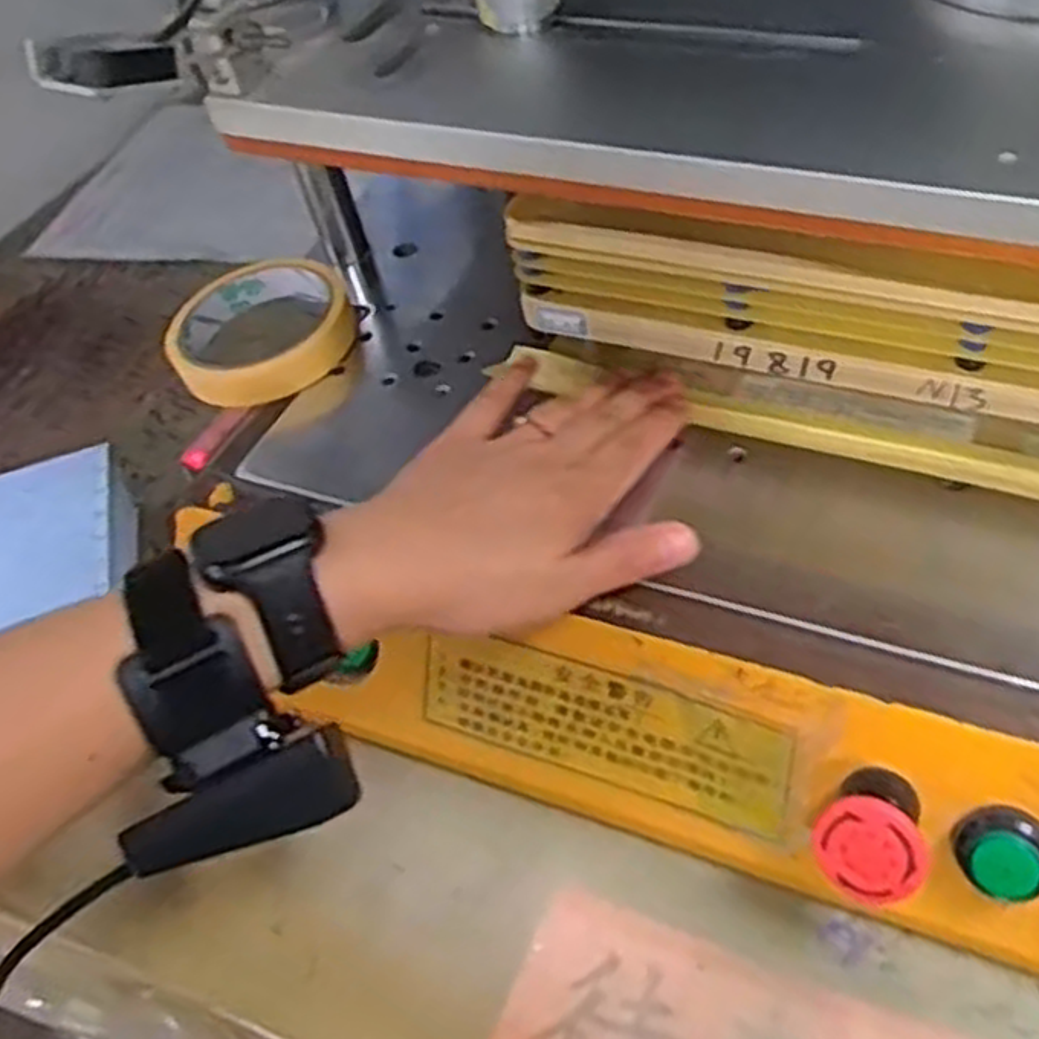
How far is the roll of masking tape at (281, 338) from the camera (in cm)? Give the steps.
Edge pixels: (163, 337), (357, 335)
Physical size ≈ 10.1 cm
Size in pixels = √((357 - 163)² + (337 - 335)²) = 194 px
Focal length ≈ 1030 px
Depth = focal length × physical size / size in pixels = 1030 × 10.1 / 194 = 53.6 cm
